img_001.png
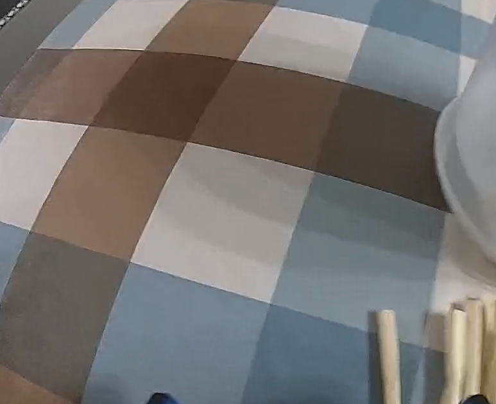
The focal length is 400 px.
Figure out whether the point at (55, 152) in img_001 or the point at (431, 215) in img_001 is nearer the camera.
The point at (431, 215) in img_001
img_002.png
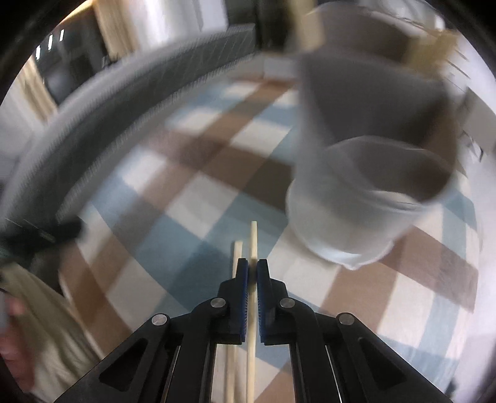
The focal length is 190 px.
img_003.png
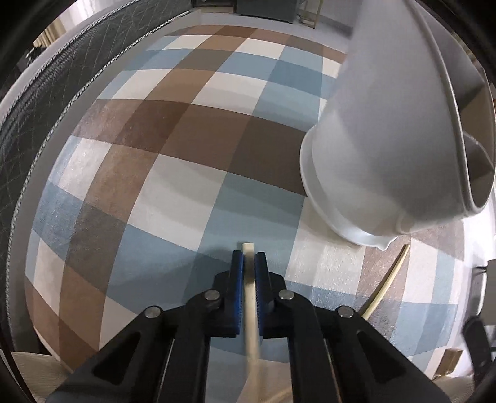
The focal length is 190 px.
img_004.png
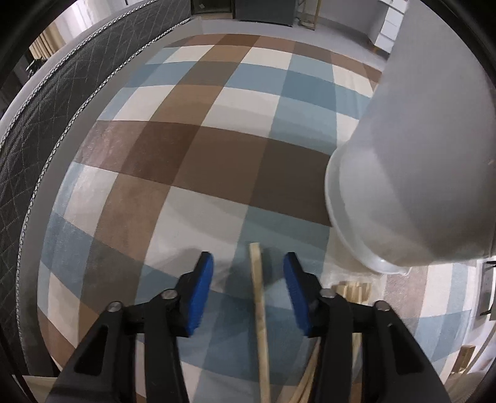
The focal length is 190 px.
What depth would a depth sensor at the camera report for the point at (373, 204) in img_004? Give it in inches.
3.1 inches
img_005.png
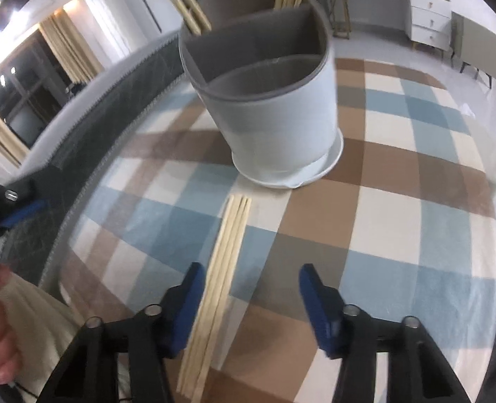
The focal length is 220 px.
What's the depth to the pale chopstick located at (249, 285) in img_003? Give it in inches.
4.6 inches
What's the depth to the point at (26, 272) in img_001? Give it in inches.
6.4 inches
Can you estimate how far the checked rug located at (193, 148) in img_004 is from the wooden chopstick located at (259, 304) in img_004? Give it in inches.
5.1 inches
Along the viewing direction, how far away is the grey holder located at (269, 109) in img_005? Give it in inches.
4.9 inches
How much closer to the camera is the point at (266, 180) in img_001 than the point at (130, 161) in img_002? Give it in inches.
3.6 inches
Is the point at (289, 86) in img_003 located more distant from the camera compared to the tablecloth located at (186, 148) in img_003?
Yes
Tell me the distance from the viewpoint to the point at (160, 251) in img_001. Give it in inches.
6.4 inches
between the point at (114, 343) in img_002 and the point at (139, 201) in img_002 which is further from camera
The point at (139, 201) in img_002
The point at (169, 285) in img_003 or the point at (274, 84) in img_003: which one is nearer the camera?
The point at (169, 285) in img_003
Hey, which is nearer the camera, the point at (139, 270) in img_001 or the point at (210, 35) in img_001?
The point at (139, 270) in img_001
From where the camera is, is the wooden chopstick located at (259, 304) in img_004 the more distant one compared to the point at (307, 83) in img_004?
No
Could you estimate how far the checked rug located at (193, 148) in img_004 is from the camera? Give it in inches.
5.9 inches
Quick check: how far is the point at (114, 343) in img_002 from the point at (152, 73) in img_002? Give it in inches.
27.9 inches
